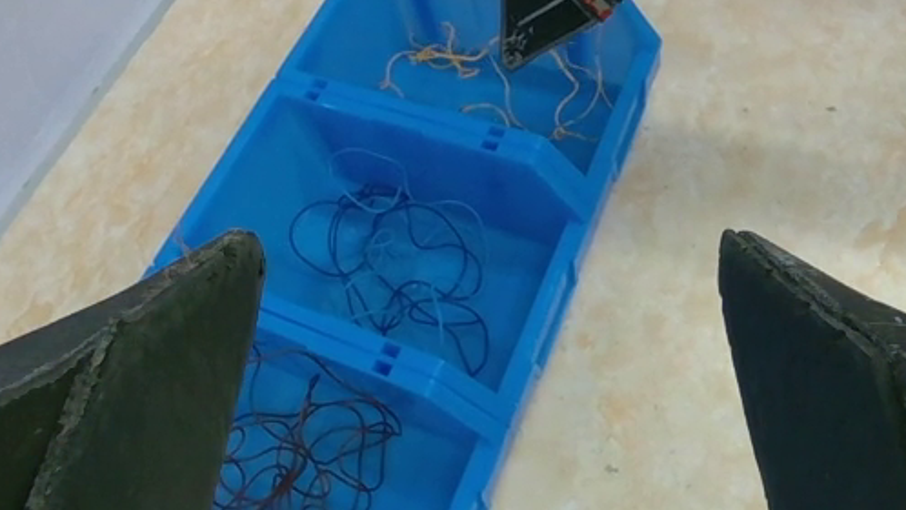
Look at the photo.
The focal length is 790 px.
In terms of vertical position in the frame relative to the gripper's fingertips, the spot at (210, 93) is further up.
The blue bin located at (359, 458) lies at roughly 510mm from the camera.
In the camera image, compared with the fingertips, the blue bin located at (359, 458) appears lower.
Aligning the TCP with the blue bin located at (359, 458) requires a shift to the left.
